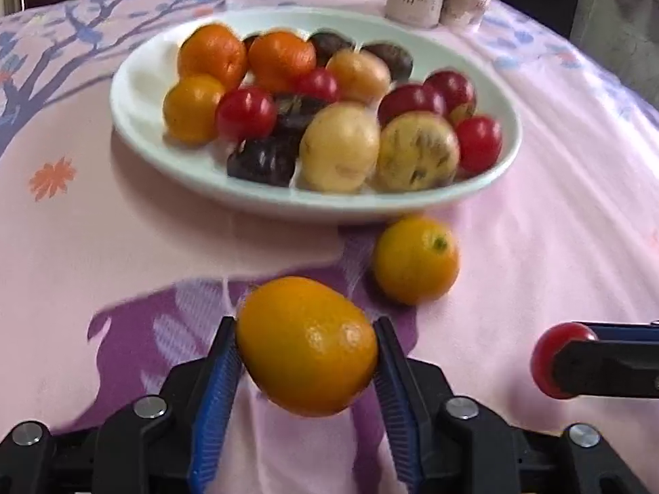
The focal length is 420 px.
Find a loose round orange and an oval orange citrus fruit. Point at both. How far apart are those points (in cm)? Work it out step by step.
Loose round orange: at (415, 260), depth ~ 15.3 cm
Oval orange citrus fruit: at (306, 346), depth ~ 9.6 cm
Offset across the image ~ 4.4 cm
Depth offset = 15.3 - 9.6 = 5.7 cm
Distance = sqrt(offset across the image**2 + depth offset**2) = sqrt(4.4**2 + 5.7**2) = 7.2 cm
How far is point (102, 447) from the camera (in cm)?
6.3
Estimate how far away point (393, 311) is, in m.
0.169
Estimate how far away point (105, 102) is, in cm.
26.1
